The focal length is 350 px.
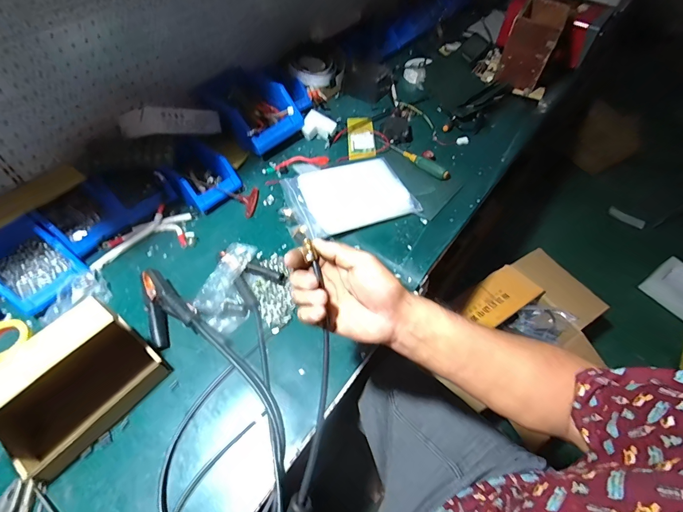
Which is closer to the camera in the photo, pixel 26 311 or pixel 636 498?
pixel 636 498

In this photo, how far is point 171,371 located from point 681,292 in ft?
6.721

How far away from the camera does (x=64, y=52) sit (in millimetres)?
634

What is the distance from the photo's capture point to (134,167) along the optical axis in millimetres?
725

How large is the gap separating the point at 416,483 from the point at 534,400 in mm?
233

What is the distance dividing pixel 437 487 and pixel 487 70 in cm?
119.5

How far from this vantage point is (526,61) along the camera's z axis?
1.005 m

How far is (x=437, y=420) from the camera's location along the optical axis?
0.548 m

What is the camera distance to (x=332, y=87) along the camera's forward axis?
0.989m

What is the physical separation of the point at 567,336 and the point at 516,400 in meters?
0.977

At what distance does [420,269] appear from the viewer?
0.696 metres

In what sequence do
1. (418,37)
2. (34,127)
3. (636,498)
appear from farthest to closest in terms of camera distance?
(418,37) → (34,127) → (636,498)

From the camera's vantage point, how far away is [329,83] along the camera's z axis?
0.981 m

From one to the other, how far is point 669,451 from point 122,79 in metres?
0.993

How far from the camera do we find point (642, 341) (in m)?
1.582

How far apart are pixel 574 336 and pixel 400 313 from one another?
107.5 centimetres

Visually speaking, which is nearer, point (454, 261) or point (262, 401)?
point (262, 401)

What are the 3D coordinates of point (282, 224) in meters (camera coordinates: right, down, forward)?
(-0.130, -0.068, 0.762)

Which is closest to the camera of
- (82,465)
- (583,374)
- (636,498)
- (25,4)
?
(636,498)

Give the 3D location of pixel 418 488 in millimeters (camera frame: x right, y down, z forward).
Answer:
(107, 323, 483)

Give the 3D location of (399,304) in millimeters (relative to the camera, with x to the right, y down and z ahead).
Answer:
(61, 51, 363)

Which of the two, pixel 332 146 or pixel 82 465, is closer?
pixel 82 465

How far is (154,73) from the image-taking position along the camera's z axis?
2.568 feet
